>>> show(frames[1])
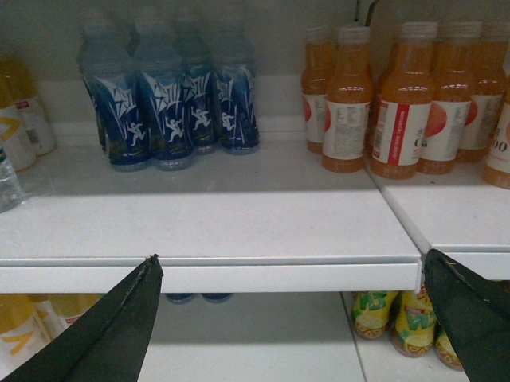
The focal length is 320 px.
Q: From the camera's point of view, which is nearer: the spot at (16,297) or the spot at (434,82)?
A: spot at (434,82)
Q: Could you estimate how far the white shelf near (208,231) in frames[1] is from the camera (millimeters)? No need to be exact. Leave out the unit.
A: 358
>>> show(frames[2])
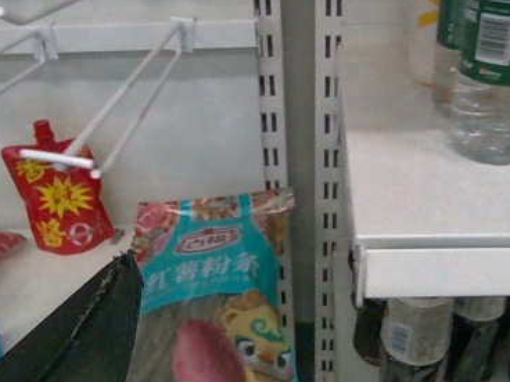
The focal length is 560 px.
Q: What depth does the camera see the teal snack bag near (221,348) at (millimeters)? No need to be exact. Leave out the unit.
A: 510
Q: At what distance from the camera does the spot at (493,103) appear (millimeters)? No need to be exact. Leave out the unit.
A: 350
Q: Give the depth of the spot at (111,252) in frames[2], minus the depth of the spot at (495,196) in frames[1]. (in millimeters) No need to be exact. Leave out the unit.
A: 315
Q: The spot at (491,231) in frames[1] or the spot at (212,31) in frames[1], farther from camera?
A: spot at (212,31) in frames[1]
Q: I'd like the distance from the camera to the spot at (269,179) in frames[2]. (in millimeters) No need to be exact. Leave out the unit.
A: 724
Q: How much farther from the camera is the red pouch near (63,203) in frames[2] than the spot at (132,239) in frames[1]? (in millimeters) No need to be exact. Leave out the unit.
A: 328
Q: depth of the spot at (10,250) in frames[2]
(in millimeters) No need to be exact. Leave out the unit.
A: 726
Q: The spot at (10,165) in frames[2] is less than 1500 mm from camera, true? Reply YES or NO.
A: YES
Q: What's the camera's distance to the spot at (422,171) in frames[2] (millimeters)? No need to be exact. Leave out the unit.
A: 378
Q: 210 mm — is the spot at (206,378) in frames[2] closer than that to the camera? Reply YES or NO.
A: NO
